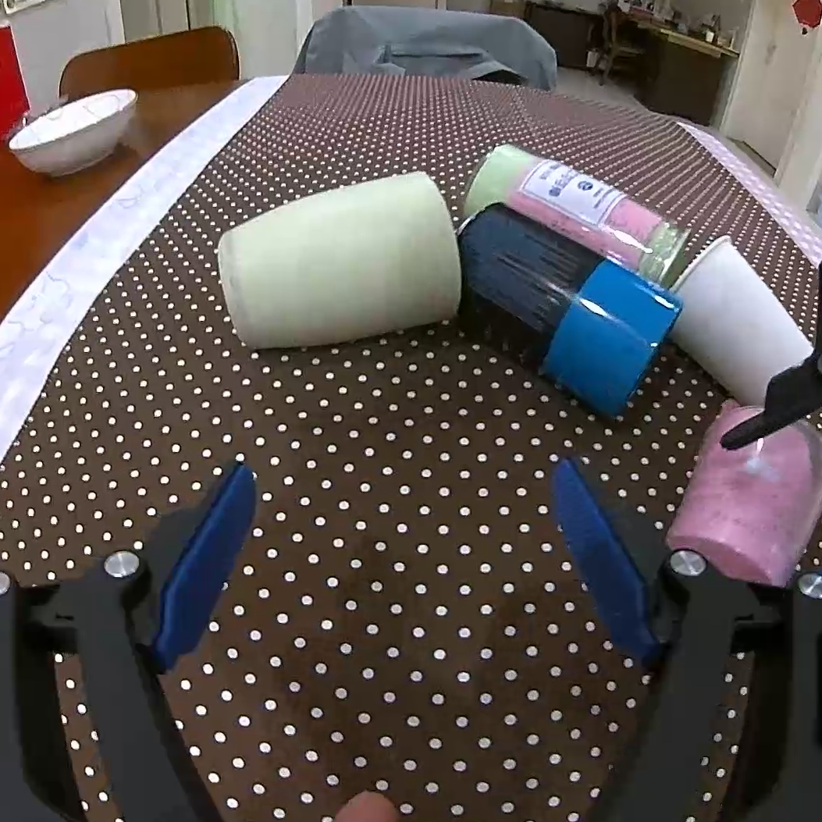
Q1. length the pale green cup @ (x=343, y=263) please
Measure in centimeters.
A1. Estimated 10.5 cm.

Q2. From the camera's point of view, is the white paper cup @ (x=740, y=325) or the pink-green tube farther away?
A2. I'd go with the pink-green tube.

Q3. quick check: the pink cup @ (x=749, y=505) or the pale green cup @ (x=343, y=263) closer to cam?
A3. Looks like the pink cup.

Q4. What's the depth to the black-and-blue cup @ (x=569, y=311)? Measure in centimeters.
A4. It's about 19.5 cm away.

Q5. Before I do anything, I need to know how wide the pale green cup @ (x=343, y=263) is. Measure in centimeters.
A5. roughly 7.2 cm

